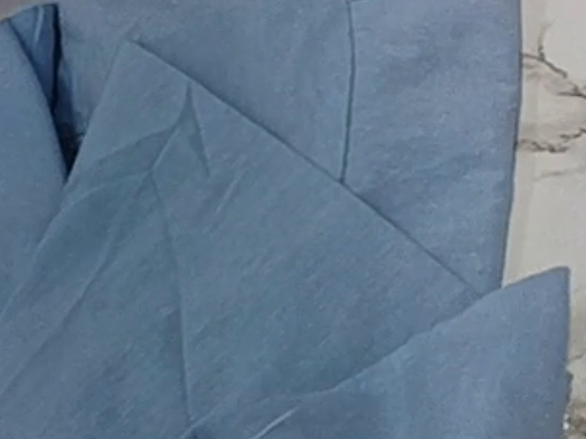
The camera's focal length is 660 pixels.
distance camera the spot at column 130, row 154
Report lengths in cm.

23

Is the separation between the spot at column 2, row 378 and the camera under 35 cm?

Yep

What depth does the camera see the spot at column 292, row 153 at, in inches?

8

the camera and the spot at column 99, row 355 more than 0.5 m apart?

Nope

